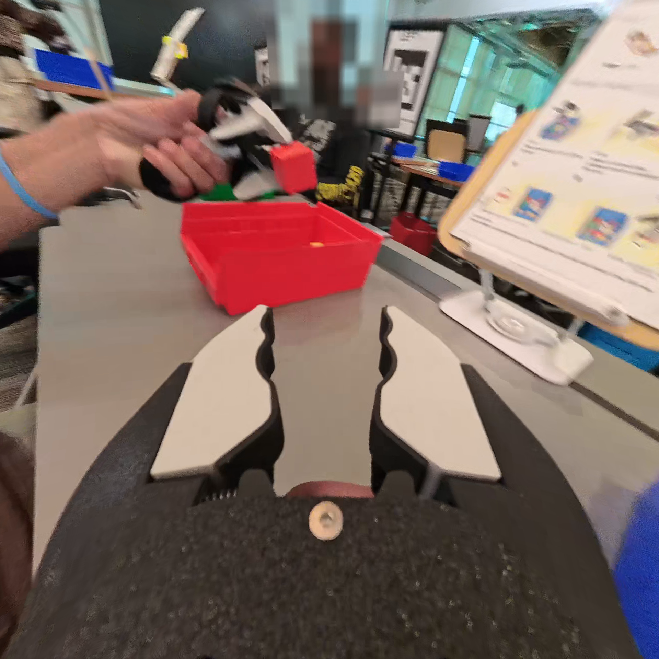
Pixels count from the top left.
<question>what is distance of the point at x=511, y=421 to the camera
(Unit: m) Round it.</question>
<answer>0.07 m</answer>
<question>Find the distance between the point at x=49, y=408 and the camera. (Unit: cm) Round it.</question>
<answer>26 cm</answer>
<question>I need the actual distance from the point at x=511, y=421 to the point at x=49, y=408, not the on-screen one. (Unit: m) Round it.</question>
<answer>0.37 m</answer>
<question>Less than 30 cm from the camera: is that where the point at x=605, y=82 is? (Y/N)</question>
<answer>N</answer>
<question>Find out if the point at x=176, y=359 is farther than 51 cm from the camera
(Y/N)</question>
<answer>N</answer>
